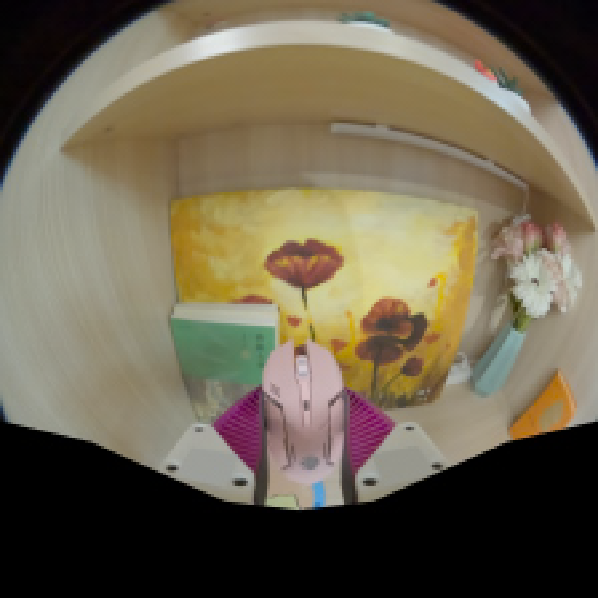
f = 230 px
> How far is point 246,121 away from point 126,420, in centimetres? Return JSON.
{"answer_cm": 41.3}
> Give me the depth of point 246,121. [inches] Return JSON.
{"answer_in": 9.4}
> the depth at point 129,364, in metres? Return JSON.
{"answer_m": 0.220}
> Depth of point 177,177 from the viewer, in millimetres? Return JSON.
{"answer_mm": 306}
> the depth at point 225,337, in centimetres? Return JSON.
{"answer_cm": 32.1}
